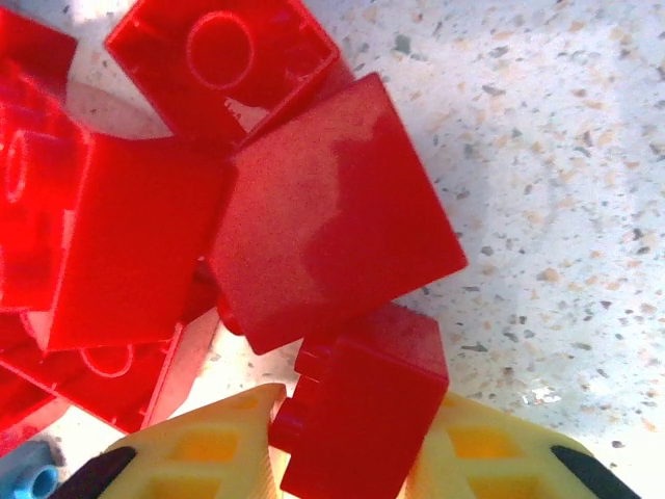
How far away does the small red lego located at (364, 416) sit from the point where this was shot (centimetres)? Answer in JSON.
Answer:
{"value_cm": 6.9}
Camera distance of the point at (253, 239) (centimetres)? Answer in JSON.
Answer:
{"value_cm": 6.5}
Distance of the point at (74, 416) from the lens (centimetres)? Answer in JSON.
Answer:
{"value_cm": 12.0}
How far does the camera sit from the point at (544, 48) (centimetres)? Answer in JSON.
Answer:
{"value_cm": 8.0}
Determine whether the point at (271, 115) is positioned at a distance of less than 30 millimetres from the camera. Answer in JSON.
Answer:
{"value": false}
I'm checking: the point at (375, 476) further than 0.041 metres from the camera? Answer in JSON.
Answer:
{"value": true}
